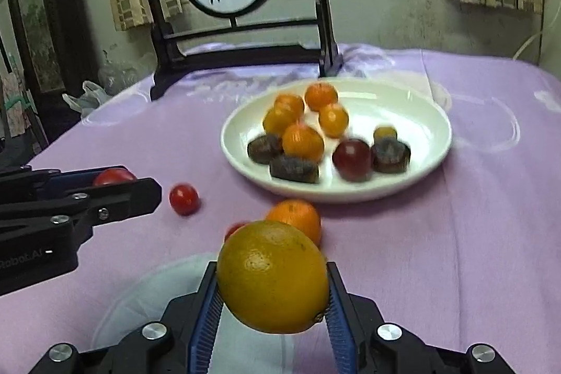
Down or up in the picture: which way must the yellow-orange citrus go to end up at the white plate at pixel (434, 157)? Up
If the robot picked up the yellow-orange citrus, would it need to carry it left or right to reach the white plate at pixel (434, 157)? Right
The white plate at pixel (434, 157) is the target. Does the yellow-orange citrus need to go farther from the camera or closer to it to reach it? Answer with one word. Farther
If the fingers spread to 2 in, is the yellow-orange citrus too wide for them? No
